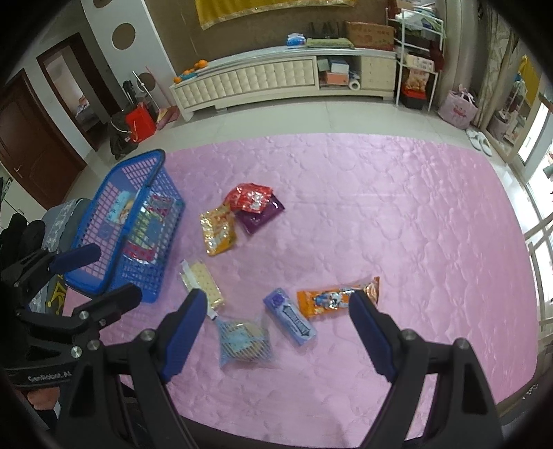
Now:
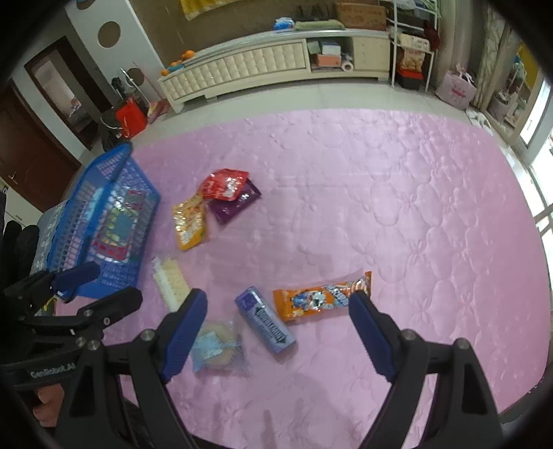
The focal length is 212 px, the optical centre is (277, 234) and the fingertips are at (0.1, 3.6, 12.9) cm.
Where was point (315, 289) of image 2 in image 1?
[333, 290]
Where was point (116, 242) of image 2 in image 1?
[147, 244]
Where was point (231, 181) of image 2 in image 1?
[257, 195]
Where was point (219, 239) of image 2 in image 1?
[246, 247]
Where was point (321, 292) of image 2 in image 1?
[338, 293]
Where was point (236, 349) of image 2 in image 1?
[263, 342]
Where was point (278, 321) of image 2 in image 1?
[302, 317]
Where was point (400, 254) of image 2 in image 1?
[402, 263]
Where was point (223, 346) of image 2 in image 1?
[252, 340]
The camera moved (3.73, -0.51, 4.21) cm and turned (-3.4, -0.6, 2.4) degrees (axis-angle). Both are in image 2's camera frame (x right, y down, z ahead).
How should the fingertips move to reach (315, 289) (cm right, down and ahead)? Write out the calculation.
Same point in image 1: (333, 290)
Lens distortion: too large to triangulate
Depth: about 22.1 cm
Right of the camera: about 4.1 cm
Down from the camera: about 5.9 cm
From the fingertips = (right, down, depth) - fingertips = (4.1, 5.9, 22.1) - (0.1, 3.6, 12.9) = (4.0, 2.3, 9.2) cm
Is that point where the fingertips would close? no
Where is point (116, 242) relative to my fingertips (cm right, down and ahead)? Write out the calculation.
Same point in image 1: (147, 244)
Lens distortion: too large to triangulate
Depth: about 24.6 cm
Right of the camera: about -23.6 cm
Down from the camera: about 1.1 cm
From the fingertips = (right, down, depth) - fingertips = (-23.6, 1.1, 24.6) - (0.1, 3.6, 12.9) = (-23.7, -2.5, 11.7) cm
Is that point where the fingertips would close? no
